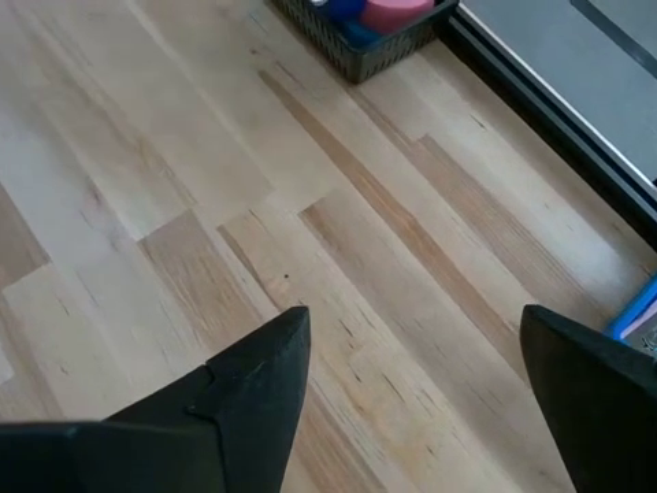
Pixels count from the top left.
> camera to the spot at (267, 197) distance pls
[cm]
30.2
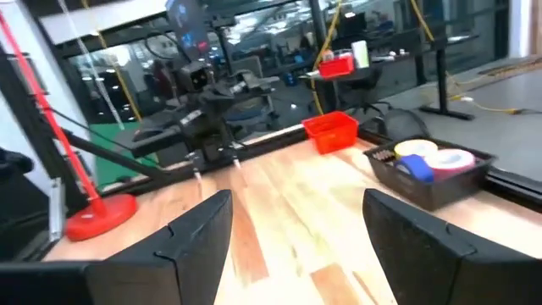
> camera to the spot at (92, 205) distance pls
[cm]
61.1
